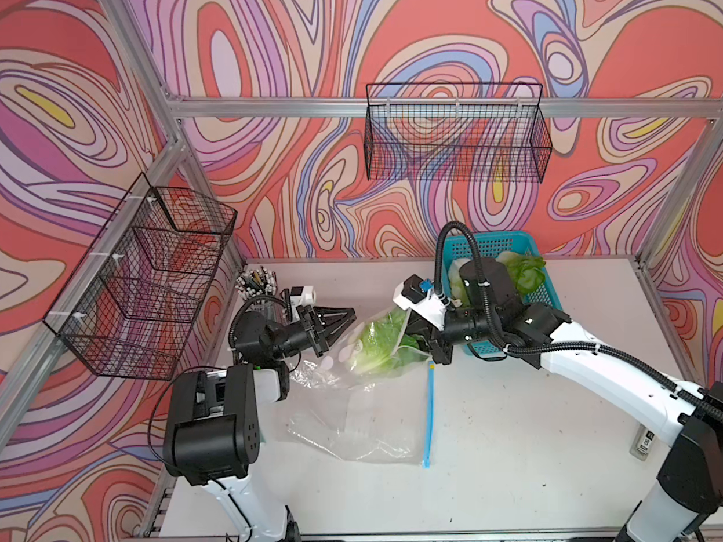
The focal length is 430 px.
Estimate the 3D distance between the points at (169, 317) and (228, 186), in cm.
44.1
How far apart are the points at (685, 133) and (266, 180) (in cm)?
100.2
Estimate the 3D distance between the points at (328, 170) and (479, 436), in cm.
72.2
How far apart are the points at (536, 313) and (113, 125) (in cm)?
81.6
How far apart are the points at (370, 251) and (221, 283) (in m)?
0.418
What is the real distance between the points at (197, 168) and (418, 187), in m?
0.531
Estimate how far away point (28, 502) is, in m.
0.603
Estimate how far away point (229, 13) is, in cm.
79.2
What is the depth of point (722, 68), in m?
0.863
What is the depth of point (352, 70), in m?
0.880
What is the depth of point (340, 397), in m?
0.954
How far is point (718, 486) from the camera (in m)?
0.449
